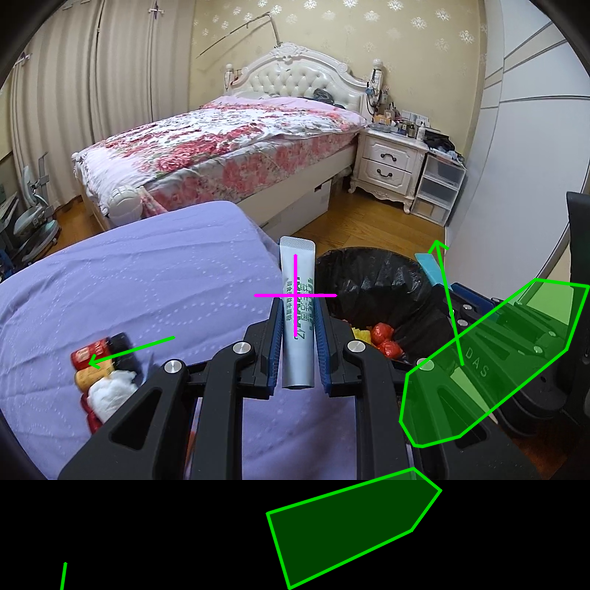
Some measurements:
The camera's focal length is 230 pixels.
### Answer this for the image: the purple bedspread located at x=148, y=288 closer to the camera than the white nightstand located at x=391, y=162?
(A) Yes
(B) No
(A)

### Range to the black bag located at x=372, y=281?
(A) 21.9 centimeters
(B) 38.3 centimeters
(B)

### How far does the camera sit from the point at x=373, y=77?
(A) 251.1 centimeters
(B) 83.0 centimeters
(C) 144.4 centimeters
(C)

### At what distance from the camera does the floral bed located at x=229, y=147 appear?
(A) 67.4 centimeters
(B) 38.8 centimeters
(A)

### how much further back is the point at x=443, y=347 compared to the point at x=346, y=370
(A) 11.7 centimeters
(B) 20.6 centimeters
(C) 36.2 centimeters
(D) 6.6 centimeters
(B)

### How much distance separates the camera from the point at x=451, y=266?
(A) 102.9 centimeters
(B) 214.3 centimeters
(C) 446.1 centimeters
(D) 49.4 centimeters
(A)

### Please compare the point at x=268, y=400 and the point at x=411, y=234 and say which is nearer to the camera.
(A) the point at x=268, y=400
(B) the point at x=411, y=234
(A)

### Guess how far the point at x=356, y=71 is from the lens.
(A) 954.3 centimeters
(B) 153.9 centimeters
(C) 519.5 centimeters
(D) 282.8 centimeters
(B)

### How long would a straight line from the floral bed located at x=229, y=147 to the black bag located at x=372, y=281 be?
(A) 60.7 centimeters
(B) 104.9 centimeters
(A)

